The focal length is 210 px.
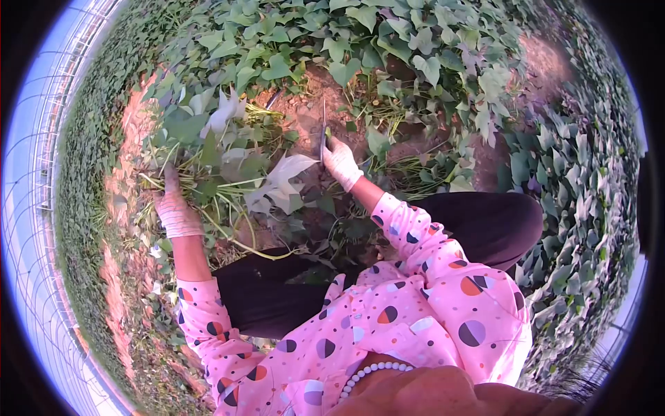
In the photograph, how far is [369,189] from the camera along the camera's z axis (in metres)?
0.432

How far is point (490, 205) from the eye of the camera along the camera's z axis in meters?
0.372

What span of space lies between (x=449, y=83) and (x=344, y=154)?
0.502 m

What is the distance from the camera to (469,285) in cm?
19.8

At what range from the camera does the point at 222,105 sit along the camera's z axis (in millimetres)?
387

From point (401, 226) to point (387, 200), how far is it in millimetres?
61

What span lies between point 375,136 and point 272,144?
1.326 feet

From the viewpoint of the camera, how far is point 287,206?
0.368 m

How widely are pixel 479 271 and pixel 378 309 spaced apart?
0.154 meters

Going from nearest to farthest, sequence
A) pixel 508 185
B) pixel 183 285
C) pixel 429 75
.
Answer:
pixel 183 285 → pixel 429 75 → pixel 508 185

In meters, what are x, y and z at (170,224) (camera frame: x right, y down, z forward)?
(-0.230, 0.028, 0.249)

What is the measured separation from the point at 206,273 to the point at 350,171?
13.36 inches

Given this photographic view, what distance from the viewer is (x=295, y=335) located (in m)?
0.294

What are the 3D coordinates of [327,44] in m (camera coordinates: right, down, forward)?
(-0.001, -0.459, 0.480)

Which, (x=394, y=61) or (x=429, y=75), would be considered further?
(x=394, y=61)

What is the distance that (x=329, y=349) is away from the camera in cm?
24.0

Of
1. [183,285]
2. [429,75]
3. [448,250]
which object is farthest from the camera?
[429,75]

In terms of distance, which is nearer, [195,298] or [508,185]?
[195,298]

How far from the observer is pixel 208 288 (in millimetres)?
300

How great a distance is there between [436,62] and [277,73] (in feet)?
1.431

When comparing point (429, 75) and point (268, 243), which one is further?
point (268, 243)

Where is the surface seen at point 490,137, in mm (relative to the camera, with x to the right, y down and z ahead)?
(558, -237, 549)

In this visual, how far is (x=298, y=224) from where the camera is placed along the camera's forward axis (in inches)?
22.95
